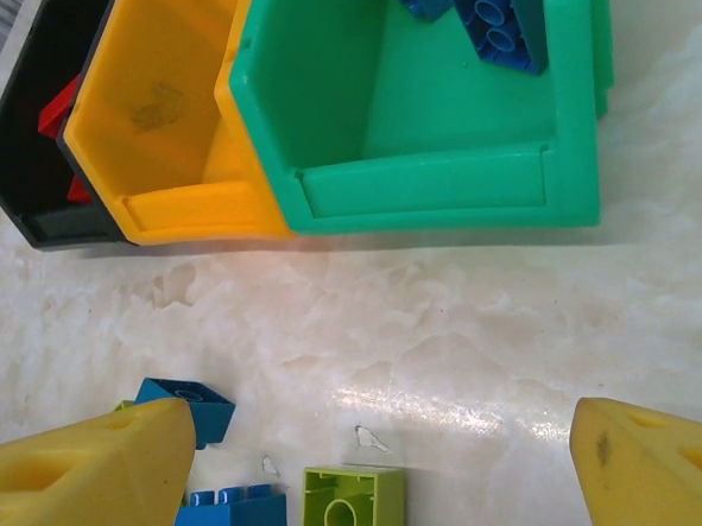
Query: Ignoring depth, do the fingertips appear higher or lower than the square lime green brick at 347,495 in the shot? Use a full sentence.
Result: The fingertips are higher in the shot.
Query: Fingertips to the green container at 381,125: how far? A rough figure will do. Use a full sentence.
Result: Measured from the fingertips, the green container at 381,125 is 17 cm away.
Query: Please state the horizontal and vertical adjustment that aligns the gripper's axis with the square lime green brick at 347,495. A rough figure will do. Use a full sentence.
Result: Relative to where the gripper currently aims, the square lime green brick at 347,495 lies 1 cm left and 9 cm down.
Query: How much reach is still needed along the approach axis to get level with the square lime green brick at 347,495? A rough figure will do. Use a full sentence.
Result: The remaining forward travel before the fingers are even with the square lime green brick at 347,495 is 5 cm.
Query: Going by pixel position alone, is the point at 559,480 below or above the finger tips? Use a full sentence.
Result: The point at 559,480 appears below the finger tips in the picture.
